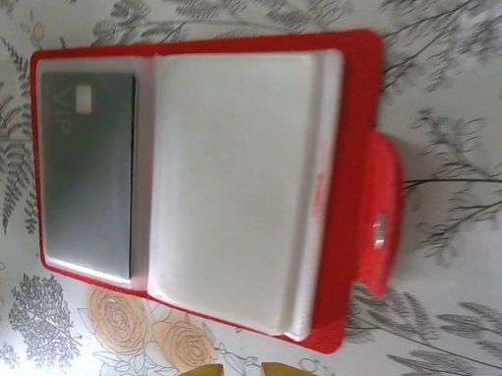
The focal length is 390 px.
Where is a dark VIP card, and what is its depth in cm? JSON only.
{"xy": [88, 107], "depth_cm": 16.0}
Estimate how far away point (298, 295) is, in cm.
13.5
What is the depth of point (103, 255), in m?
0.171
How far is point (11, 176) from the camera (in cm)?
20.7
